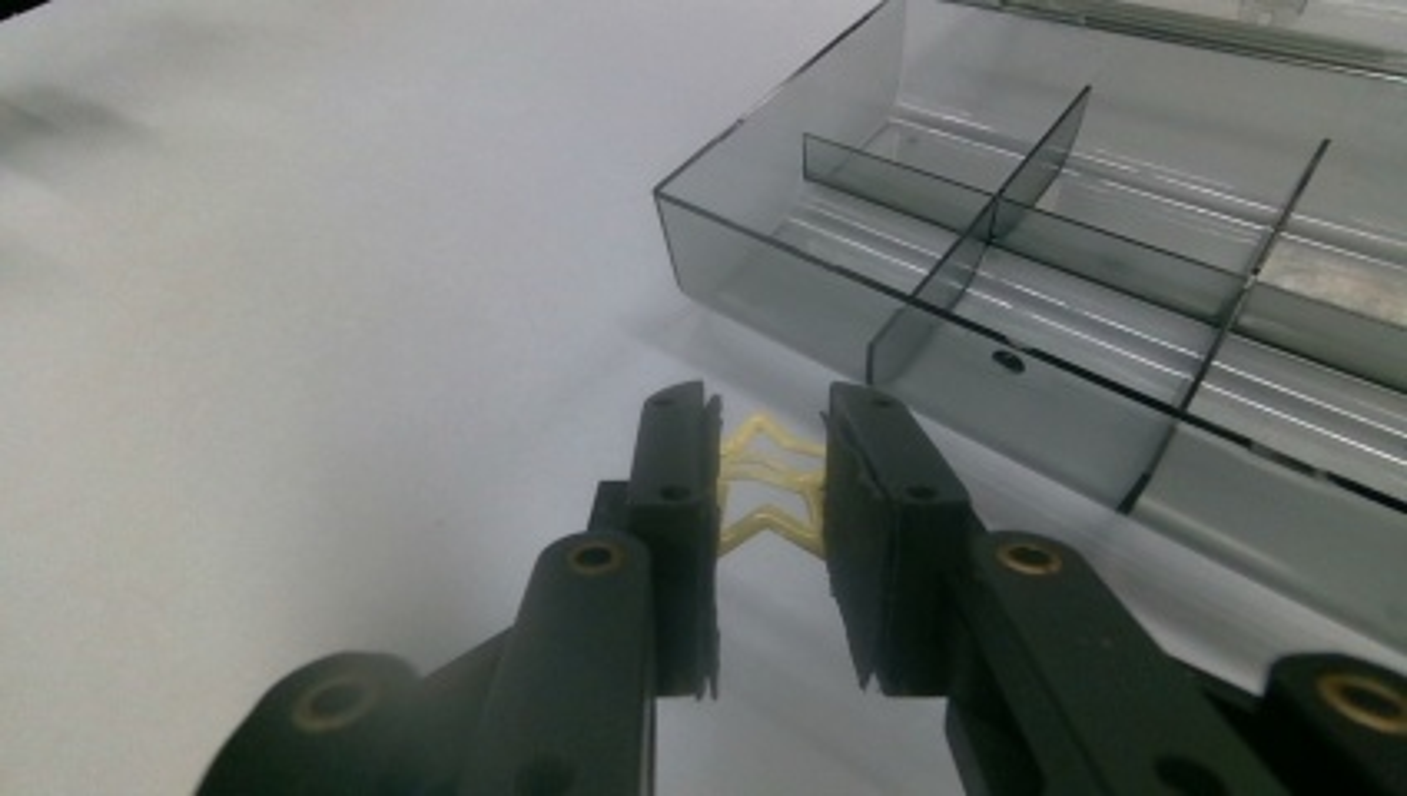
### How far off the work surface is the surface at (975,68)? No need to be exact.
18 mm

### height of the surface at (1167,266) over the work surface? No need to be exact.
20 mm

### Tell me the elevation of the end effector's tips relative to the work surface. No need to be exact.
55 mm

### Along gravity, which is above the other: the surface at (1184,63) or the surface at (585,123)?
The surface at (1184,63)

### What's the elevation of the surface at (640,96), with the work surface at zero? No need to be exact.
0 mm

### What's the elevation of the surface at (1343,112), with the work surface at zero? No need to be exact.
27 mm

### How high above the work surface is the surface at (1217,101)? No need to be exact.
22 mm

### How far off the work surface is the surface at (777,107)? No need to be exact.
40 mm

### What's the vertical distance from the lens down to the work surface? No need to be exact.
150 mm

